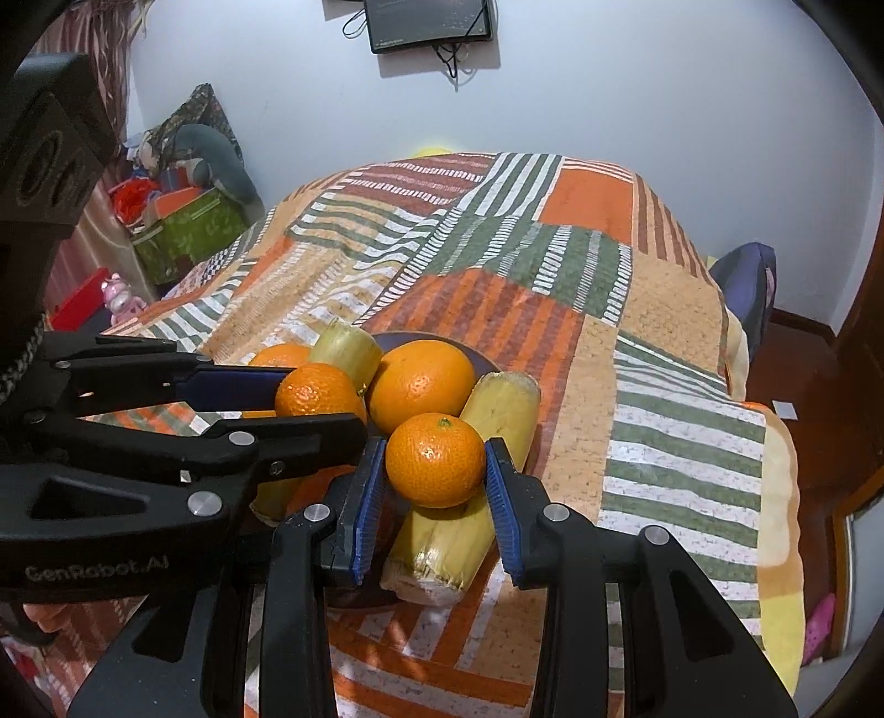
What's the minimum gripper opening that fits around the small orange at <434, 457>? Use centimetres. Looks like 3.2 centimetres.
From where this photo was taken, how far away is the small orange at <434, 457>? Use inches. Somewhere near 4.0 inches.
